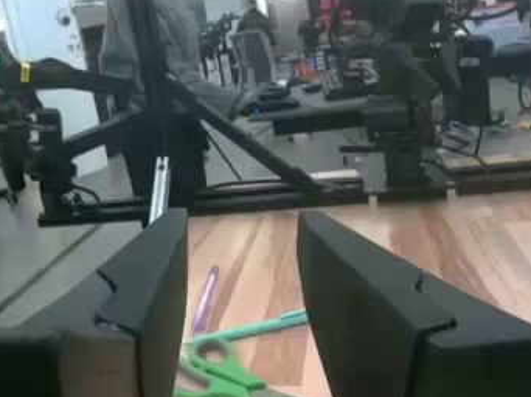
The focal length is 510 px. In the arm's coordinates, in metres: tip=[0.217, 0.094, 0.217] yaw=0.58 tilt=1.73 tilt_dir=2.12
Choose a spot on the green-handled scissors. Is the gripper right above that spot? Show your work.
Green-handled scissors: at (230, 385)
Going straight down, the gripper lands: below the image
Error right in the image ≈ -0.016 m
Error up in the image ≈ 0.263 m
Image right, in the arm's axes = (cos(yaw), sin(yaw)) = (cos(0.58), sin(0.58)) = (0.836, 0.548)
Image up, in the arm's axes = (-sin(yaw), cos(yaw)) = (-0.548, 0.836)
Move = error right × image right + error up × image up = -0.016 × (0.836, 0.548) + 0.263 × (-0.548, 0.836) = (-0.158, 0.211) m
New position = tip + move = (0.217, 0.094) + (-0.158, 0.211) = (0.059, 0.305) m
Length of the move = √((-0.158)² + 0.211²) = 0.264 m
Lined up (within 0.02 m)? 0.264 ≥ 0.02, so no
